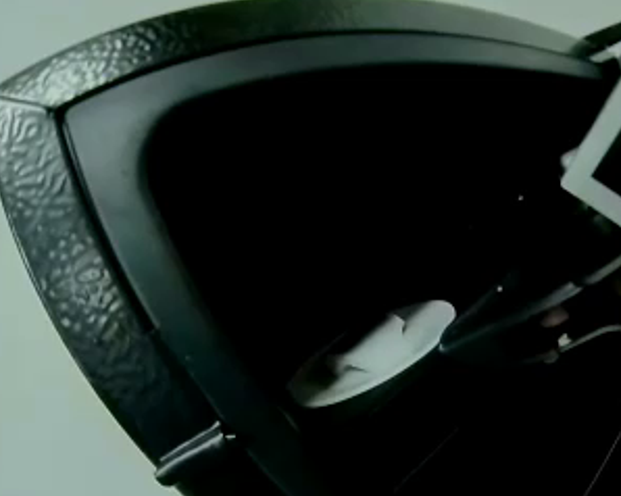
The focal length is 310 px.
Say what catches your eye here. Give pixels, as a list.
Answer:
- fridge [82,261]

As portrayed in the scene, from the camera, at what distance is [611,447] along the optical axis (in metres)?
0.17

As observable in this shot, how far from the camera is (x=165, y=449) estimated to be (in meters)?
0.07

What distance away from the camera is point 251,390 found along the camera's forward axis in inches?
3.04

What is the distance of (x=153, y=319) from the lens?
7.6 cm

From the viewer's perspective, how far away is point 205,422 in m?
0.07

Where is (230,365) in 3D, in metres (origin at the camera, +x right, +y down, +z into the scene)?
(-0.021, 0.027, 0.078)

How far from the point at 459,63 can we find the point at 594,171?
0.08m

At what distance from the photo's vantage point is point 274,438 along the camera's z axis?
0.247 feet

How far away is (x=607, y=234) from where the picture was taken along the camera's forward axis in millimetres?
80

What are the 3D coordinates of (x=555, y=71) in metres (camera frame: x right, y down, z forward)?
(0.126, -0.116, 0.148)

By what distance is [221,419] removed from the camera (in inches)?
2.90
